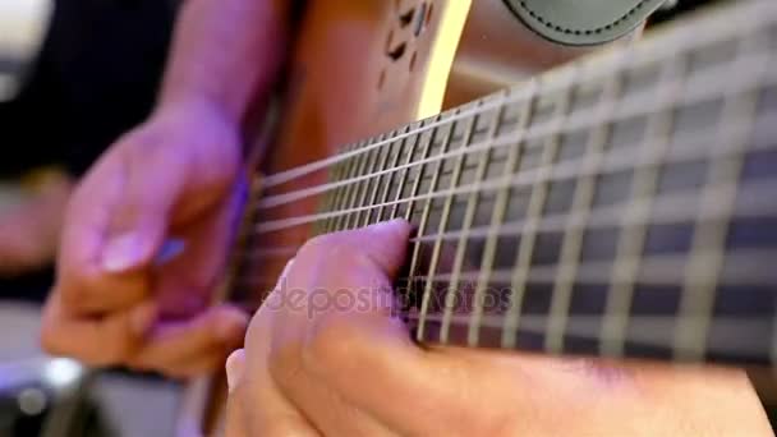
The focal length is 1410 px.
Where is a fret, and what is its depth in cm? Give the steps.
Location: (722, 207)
Edges: (684, 358), (758, 33)
Size in the image = sqrt((758 - 684)**2 + (358 - 33)**2) = 333 px
True size ~ 5.0 cm
Distance = focal length * true size / size in the image = 1410 * 5.0 / 333 = 21.2 cm
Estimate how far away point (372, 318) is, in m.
0.26
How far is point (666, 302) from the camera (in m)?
0.21
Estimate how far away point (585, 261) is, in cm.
22.7
